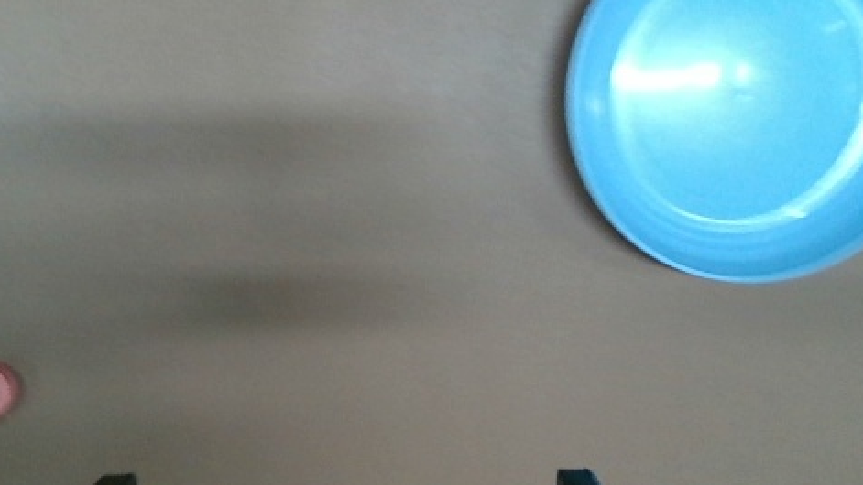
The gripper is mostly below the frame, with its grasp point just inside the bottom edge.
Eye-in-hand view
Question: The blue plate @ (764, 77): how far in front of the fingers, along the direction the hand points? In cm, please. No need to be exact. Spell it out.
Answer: twenty-three centimetres

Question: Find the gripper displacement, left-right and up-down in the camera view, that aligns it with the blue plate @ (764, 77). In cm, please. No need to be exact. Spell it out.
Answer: twenty-one centimetres right; eleven centimetres up

